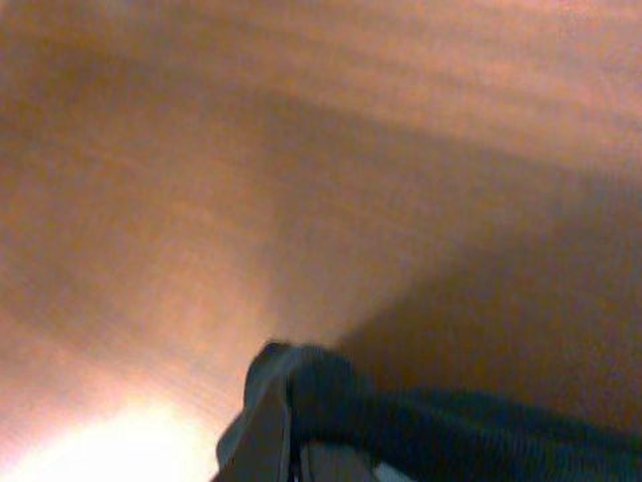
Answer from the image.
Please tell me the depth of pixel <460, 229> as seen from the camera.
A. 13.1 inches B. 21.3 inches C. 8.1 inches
A
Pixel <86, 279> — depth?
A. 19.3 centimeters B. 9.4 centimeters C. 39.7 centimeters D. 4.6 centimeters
C
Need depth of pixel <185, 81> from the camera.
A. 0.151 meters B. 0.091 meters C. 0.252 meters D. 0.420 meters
D
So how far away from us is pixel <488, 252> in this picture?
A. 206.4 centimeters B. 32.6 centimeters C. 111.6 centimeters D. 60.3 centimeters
B
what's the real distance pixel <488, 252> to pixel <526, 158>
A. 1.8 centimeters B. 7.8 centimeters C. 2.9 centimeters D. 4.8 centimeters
B
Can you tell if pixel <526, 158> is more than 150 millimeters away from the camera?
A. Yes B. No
A
